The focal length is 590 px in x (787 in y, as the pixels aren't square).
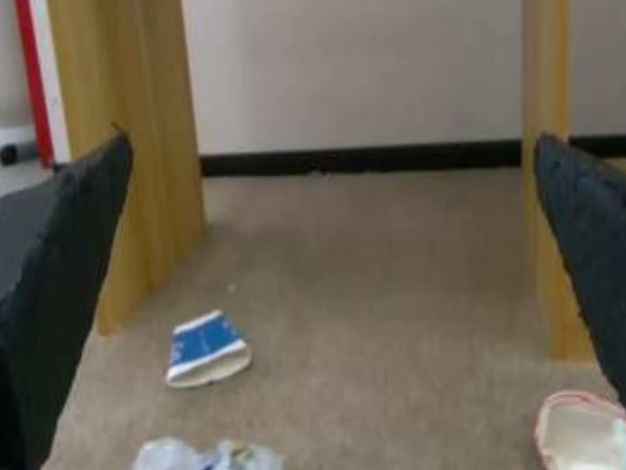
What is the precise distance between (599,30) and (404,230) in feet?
1.76

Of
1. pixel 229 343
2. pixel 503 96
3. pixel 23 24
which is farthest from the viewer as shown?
pixel 23 24

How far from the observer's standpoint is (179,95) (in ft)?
3.80

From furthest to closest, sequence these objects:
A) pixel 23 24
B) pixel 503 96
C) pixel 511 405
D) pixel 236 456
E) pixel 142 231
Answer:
pixel 23 24, pixel 503 96, pixel 142 231, pixel 511 405, pixel 236 456

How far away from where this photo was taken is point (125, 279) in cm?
97.7

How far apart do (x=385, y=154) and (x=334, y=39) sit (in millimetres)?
240

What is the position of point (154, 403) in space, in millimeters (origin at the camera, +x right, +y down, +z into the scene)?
(-214, 169, 790)

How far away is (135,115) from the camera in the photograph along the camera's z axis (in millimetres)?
998

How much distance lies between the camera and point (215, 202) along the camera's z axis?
1.38 m

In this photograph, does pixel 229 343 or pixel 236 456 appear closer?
pixel 236 456

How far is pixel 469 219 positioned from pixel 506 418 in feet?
1.58

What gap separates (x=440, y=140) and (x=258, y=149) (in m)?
0.45

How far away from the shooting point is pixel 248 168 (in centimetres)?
149.0

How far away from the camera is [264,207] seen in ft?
4.32

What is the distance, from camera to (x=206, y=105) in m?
1.49

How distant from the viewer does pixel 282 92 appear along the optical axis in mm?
1433

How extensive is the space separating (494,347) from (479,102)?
631 mm

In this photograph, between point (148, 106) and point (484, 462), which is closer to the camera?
point (484, 462)

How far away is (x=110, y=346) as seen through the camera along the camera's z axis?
2.993 feet

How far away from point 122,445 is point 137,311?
28.7 centimetres

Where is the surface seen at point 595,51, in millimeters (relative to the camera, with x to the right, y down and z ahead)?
(595, -294, 1239)

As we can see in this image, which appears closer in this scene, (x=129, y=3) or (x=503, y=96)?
(x=129, y=3)

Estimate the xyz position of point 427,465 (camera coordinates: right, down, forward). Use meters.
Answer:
(0.122, 0.186, 0.654)
